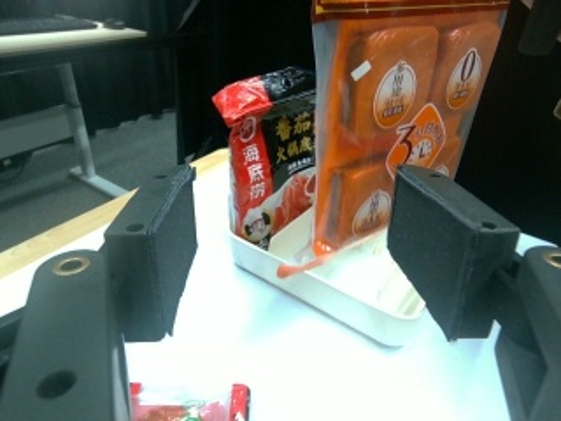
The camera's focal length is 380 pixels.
(1) what depth is the tray seen at (x=346, y=307) at
Reply in plain English.
Solution: Along the camera's viewing axis, the tray seen at (x=346, y=307) is 361 millimeters out.
(2) Determine the distance from the hanging bag seen at (x=398, y=106) to the tray seen at (x=346, y=307). Reply in plain English.
Solution: The distance of the hanging bag seen at (x=398, y=106) from the tray seen at (x=346, y=307) is about 205 millimeters.
(3) How far from the camera would you say the hanging bag seen at (x=398, y=106) is? Reply in plain English.
Solution: In camera coordinates, the hanging bag seen at (x=398, y=106) has a depth of 224 millimeters.
